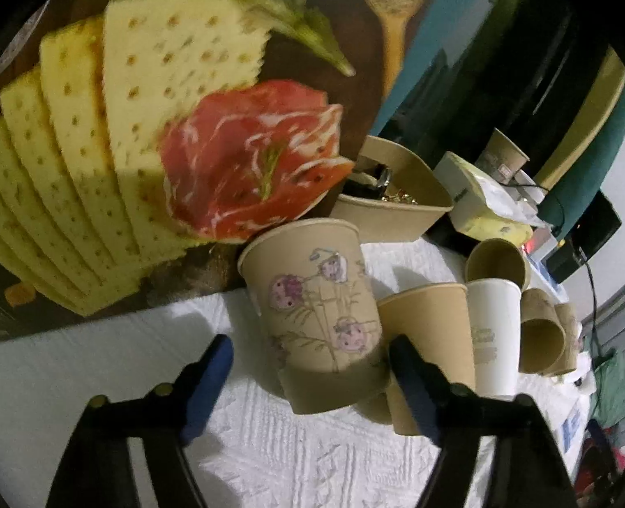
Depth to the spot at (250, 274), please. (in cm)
12.4
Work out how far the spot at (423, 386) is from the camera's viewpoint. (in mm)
73
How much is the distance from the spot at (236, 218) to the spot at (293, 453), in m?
0.130
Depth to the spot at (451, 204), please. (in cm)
22.6
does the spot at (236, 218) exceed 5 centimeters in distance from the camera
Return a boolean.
True
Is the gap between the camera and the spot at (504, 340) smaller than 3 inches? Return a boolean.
False
